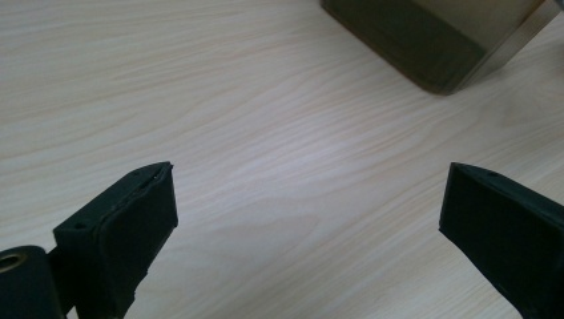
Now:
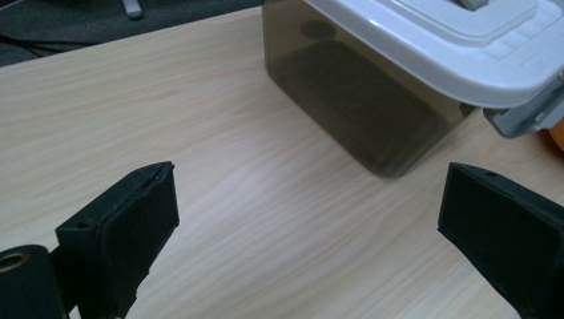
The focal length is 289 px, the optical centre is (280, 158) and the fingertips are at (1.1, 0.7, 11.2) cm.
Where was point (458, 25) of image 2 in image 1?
out of view
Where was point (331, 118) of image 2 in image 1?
[383, 44]
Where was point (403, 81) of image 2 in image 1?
out of view
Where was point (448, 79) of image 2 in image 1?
out of view
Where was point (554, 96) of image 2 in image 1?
out of view
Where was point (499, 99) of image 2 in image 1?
out of view
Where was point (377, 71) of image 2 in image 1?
out of view
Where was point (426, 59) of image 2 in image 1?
out of view
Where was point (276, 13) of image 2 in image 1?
out of view
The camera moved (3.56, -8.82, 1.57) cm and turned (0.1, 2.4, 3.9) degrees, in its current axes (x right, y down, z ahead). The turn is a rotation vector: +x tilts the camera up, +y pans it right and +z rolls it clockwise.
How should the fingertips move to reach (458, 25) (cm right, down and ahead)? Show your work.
Match in image 1: out of view, so can't triangulate
Depth ~ 16.6 cm
Right of the camera = (x - centre x) * depth / focal length = (458 - 280) * 16.6 / 289 = 10.2 cm
Down from the camera = (y - centre y) * depth / focal length = (25 - 158) * 16.6 / 289 = -7.6 cm
Offset = (right, down, depth) - fingertips = (10.2, -7.6, 16.6) - (1.1, 0.7, 11.2) = (9.1, -8.3, 5.4) cm
Is that point where the fingertips would close? no
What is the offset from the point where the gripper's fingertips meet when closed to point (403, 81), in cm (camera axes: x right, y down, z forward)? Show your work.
Match in image 1: out of view, so can't triangulate
Depth ~ 18.8 cm
Right of the camera = (x - centre x) * depth / focal length = (403 - 280) * 18.8 / 289 = 8.0 cm
Down from the camera = (y - centre y) * depth / focal length = (81 - 158) * 18.8 / 289 = -5.0 cm
Offset = (right, down, depth) - fingertips = (8.0, -5.0, 18.8) - (1.1, 0.7, 11.2) = (6.9, -5.7, 7.6) cm
Is that point where the fingertips would close? no
